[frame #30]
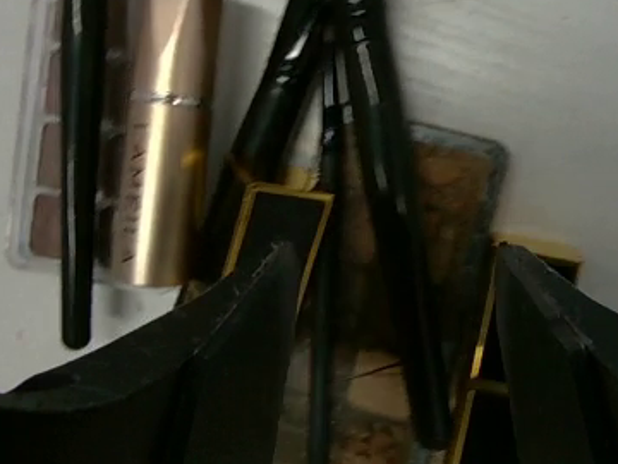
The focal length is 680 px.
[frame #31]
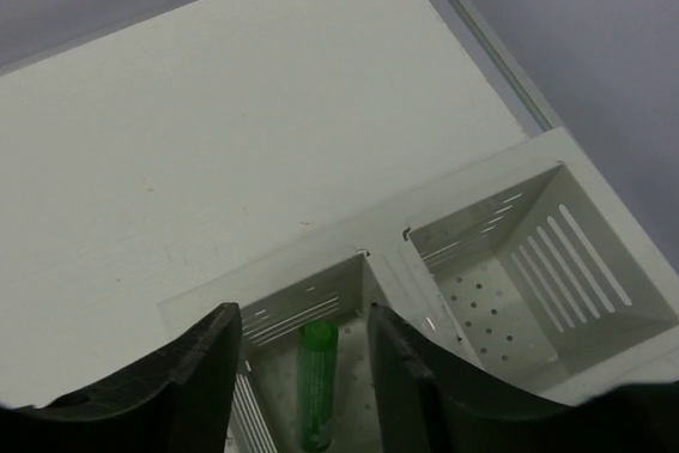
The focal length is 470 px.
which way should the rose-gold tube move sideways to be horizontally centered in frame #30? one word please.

right

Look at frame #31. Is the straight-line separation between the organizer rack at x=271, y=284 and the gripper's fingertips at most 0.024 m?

no

